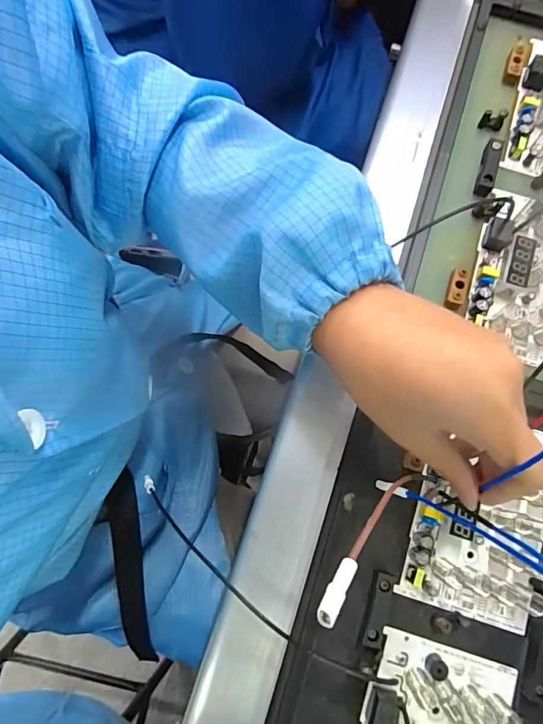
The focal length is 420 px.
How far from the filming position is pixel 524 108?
345mm

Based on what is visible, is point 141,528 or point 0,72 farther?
point 141,528

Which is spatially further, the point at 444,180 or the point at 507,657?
the point at 444,180

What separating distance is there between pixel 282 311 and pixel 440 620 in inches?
8.85

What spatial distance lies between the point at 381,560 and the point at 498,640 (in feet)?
0.296

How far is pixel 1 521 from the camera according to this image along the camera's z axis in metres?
0.212

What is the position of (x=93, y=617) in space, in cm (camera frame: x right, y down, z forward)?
(-17.7, 26.0, 42.5)

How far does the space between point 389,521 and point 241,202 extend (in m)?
0.226

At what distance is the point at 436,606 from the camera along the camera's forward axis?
26.5cm

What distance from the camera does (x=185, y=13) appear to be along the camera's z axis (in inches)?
19.99

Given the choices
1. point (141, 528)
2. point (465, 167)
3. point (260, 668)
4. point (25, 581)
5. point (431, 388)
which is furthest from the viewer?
point (141, 528)

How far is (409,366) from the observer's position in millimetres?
180

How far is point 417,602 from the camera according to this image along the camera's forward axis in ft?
0.876

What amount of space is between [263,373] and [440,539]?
0.316m

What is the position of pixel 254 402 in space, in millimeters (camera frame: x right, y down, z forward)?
(-18, 54, 540)

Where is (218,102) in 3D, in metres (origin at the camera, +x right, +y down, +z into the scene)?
(-0.029, -0.148, 0.250)

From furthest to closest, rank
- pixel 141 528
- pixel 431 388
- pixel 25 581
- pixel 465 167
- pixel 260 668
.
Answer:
1. pixel 141 528
2. pixel 465 167
3. pixel 260 668
4. pixel 25 581
5. pixel 431 388

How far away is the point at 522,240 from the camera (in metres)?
0.304

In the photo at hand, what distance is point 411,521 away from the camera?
28.0 centimetres

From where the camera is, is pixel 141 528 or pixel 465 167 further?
pixel 141 528

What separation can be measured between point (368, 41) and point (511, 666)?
2.326ft

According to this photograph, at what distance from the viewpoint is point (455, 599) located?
0.265 metres

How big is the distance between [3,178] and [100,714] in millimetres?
797
